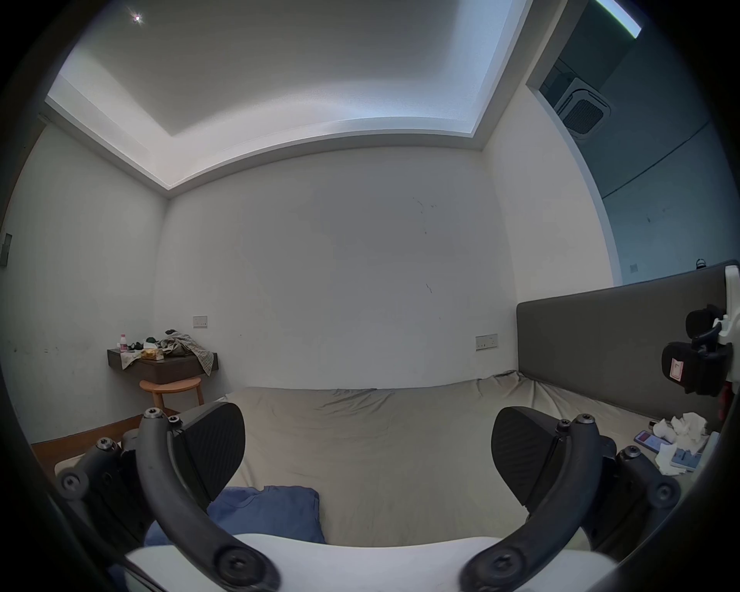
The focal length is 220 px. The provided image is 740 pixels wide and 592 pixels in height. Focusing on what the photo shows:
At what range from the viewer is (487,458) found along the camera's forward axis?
1.656 ft

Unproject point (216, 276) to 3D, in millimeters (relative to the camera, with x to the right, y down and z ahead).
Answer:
(-1244, -164, 1492)

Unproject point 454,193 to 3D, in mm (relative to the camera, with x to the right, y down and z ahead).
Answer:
(647, -802, 1496)

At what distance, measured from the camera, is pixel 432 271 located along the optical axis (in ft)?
4.715

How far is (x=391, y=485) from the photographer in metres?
0.459

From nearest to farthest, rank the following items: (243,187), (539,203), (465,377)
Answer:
(539,203)
(465,377)
(243,187)

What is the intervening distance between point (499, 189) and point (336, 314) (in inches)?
62.96

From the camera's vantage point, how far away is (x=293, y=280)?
146.3 centimetres

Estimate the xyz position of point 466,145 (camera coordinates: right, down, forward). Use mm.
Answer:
(832, -1323, 1494)

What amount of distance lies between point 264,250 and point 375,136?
124.9 centimetres

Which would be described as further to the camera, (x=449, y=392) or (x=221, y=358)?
(x=221, y=358)

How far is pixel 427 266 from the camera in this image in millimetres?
1442

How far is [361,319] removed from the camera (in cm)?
141.9

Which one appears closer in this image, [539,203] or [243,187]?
[539,203]

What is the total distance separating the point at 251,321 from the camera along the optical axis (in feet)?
4.739

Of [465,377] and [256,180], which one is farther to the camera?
[256,180]

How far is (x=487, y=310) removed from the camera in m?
1.395

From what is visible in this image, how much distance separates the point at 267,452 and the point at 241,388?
3.249 ft

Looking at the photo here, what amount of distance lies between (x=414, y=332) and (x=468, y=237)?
78.7 centimetres

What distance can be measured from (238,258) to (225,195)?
685mm

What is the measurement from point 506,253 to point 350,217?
1.190 meters

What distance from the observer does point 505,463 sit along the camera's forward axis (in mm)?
68

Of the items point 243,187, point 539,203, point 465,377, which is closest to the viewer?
point 539,203
